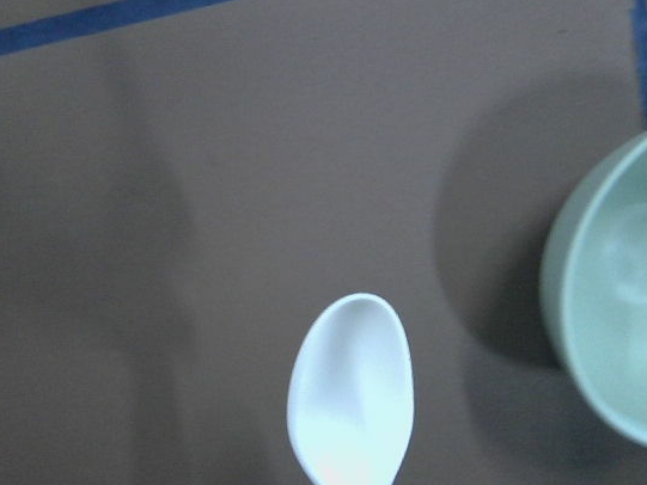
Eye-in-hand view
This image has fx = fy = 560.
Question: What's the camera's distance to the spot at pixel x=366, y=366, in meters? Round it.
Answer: About 0.15 meters.

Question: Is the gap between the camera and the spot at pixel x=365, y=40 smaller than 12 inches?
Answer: yes

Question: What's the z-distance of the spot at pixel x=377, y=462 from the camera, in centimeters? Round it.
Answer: Its depth is about 14 centimeters.

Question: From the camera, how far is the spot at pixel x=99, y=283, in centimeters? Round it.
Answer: The camera is 24 centimeters from the spot at pixel x=99, y=283.

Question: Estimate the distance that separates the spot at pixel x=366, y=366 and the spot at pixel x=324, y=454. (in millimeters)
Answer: I'd say 26 millimeters.

